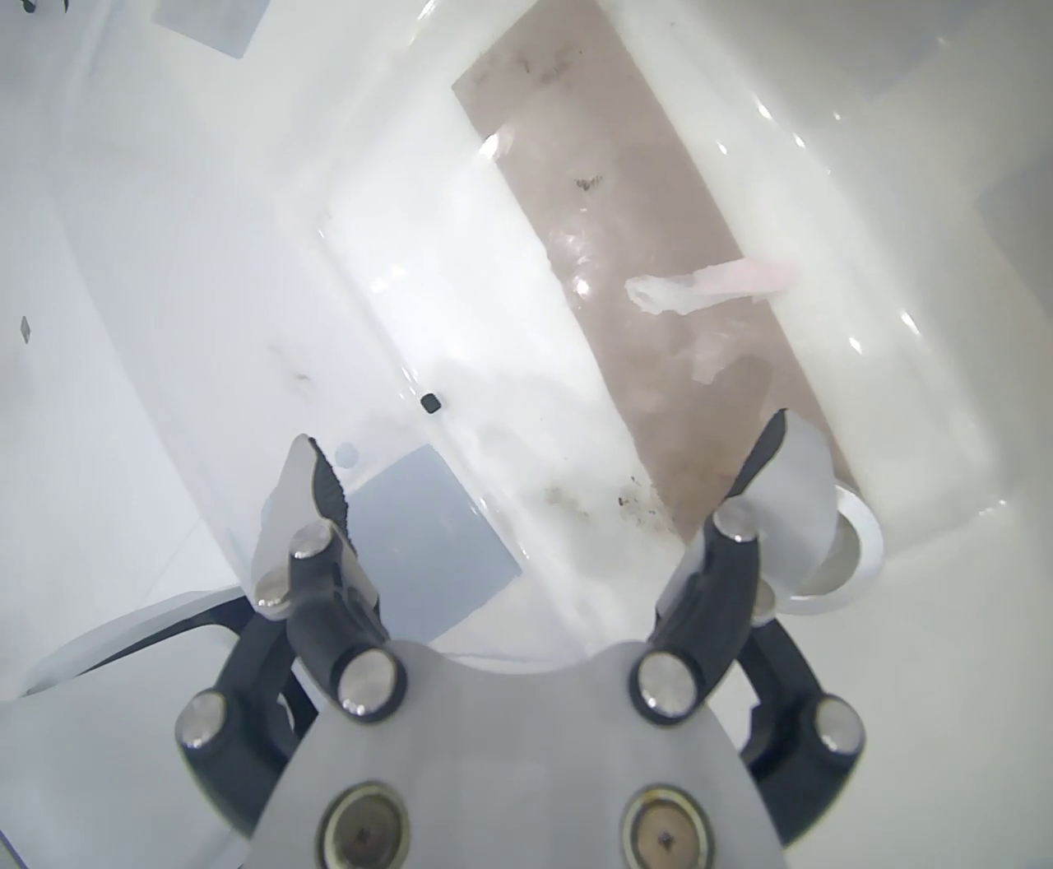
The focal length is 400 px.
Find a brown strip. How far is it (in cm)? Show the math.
Position in the image: (615, 163)
Endpoints: (568, 304), (727, 224)
Size in the image = sqrt((727 - 568)**2 + (304 - 224)**2) = 178 px
Real size ~ 5.9 cm
Depth = focal length * real size / size in the image = 400 * 5.9 / 178 = 13.3 cm
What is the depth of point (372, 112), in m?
0.166
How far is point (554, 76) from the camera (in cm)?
13.6
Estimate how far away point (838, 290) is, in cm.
11.9
